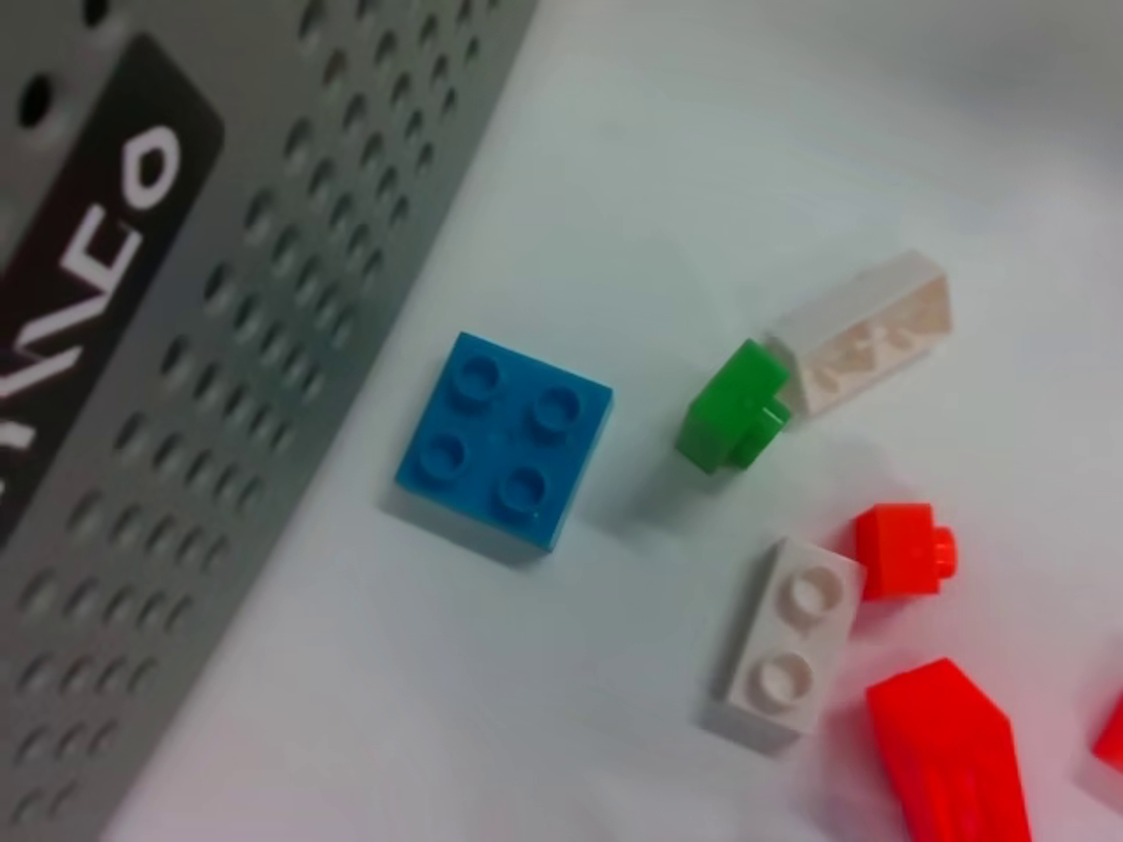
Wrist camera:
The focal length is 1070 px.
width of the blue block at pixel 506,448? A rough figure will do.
3 cm
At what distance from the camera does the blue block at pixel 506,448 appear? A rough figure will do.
19 cm
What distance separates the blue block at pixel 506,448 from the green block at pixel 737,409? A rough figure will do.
4 cm
